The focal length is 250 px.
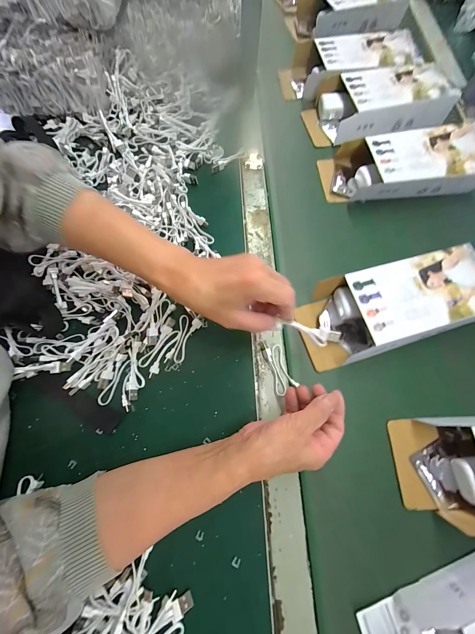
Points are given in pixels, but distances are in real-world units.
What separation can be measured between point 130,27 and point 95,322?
50.4cm

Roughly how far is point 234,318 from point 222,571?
262 mm

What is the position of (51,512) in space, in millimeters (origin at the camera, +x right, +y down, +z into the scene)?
(-174, 184, 241)

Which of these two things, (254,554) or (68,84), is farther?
(68,84)

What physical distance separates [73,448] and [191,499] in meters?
0.166

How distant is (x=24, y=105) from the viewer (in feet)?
1.411

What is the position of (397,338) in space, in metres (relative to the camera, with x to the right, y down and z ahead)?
(0.193, 0.026, 0.303)

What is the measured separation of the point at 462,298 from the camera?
1.042 feet

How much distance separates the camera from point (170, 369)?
0.328 m

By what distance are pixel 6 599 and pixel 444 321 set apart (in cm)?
48.0

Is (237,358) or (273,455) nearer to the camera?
(273,455)

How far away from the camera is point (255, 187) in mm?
428

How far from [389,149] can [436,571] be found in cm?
55.5

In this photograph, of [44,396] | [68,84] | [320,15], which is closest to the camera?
[44,396]

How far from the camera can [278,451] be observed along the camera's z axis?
9.15 inches

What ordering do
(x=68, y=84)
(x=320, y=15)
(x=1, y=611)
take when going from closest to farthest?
(x=1, y=611), (x=68, y=84), (x=320, y=15)

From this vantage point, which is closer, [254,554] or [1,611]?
[1,611]

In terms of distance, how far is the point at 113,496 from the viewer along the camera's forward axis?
9.62 inches

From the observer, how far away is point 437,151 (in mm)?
392

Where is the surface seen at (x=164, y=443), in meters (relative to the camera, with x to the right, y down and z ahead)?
(-0.087, 0.151, 0.304)

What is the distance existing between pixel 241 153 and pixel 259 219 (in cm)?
13.2

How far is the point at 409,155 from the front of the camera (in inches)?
15.54

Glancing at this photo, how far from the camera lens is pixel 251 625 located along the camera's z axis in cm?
25.4
